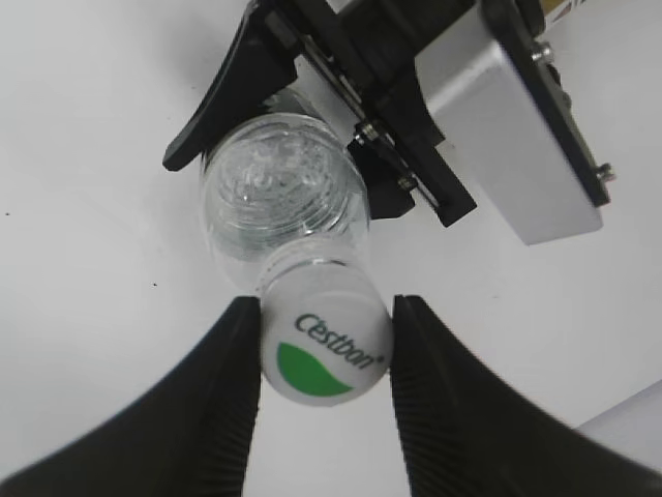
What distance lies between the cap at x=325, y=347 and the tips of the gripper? My estimate: 3 millimeters.
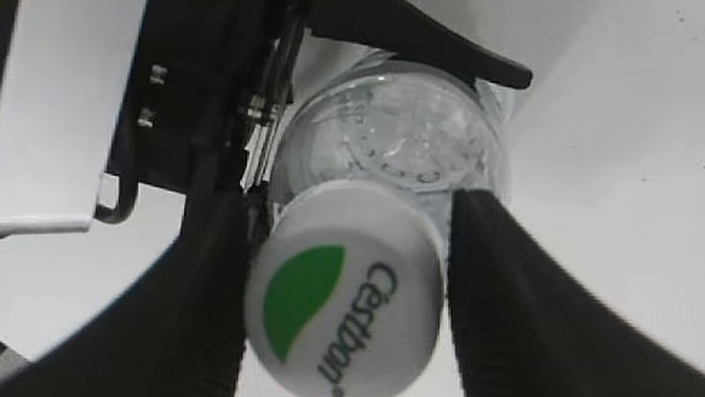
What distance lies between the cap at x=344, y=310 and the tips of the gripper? My estimate: 12 millimeters.
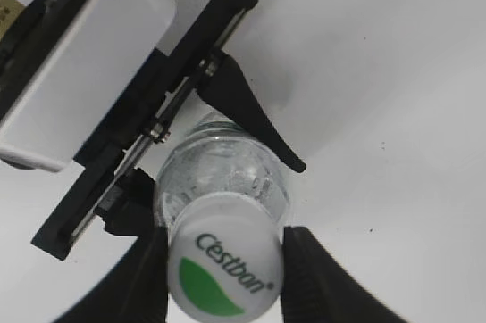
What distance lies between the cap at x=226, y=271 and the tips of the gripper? My estimate: 7 millimeters.
